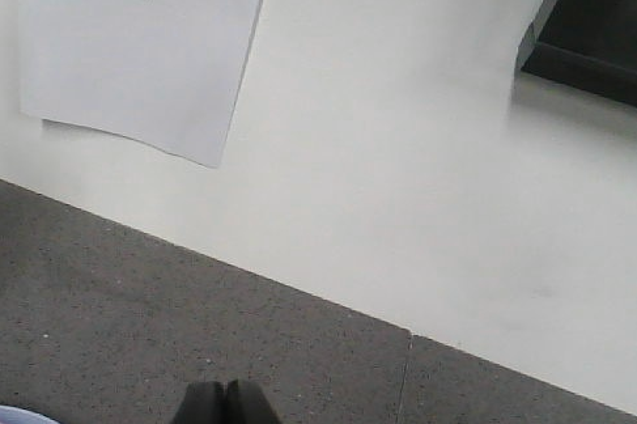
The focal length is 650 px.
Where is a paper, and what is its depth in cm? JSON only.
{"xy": [132, 55], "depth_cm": 58.7}
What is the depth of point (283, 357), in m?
0.620
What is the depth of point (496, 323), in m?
0.636
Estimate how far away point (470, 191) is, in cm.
56.6
